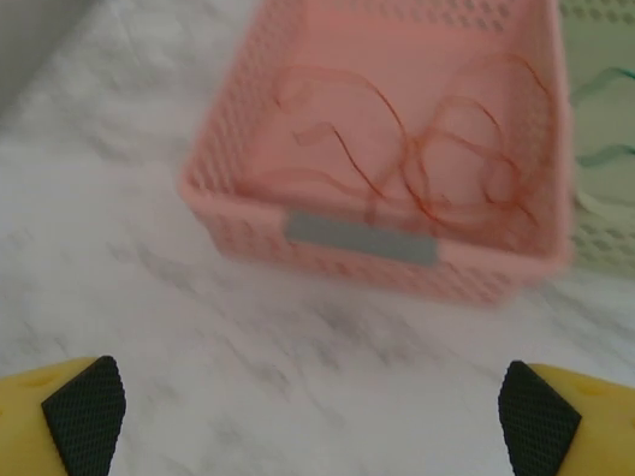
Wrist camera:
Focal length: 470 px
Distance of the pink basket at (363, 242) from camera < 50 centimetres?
yes
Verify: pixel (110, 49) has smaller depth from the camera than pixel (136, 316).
no
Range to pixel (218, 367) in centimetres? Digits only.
28.5
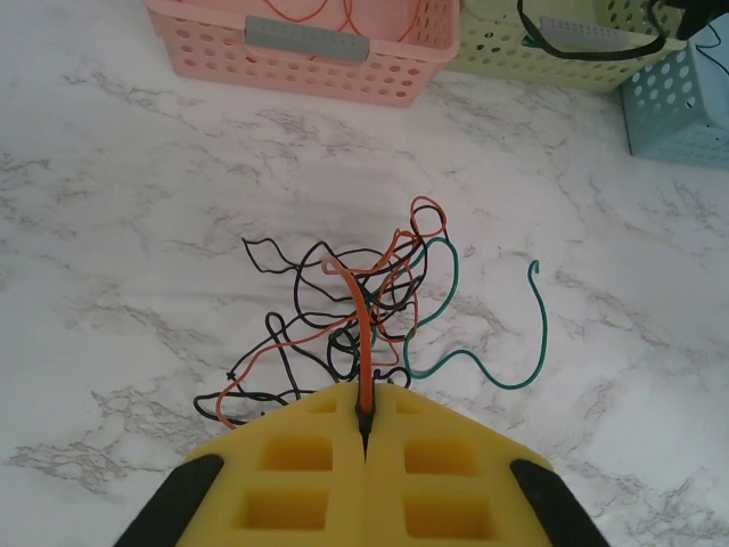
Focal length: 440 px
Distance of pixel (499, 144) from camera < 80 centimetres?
yes
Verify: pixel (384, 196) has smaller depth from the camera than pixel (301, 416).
no
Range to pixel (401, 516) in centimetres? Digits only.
5.3
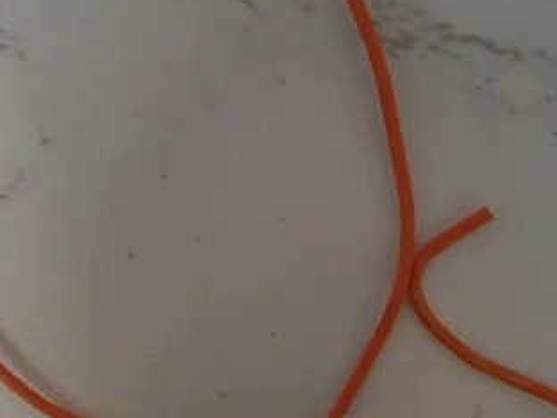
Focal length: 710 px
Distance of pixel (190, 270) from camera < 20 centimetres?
yes
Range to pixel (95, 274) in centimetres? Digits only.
9.7
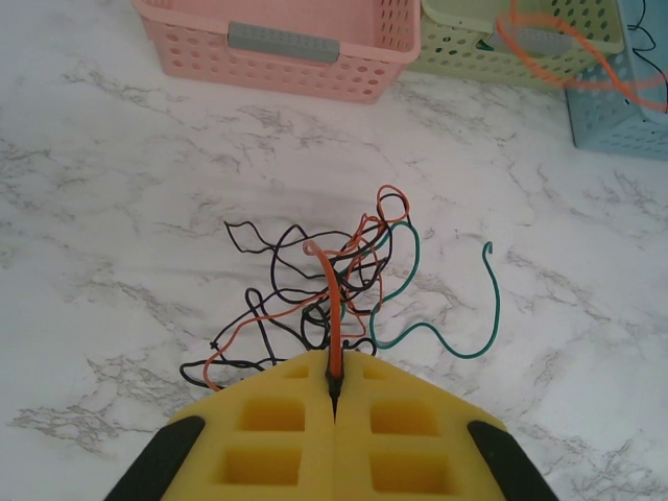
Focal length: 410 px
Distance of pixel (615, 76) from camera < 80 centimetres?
yes
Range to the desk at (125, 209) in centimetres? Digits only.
31.5
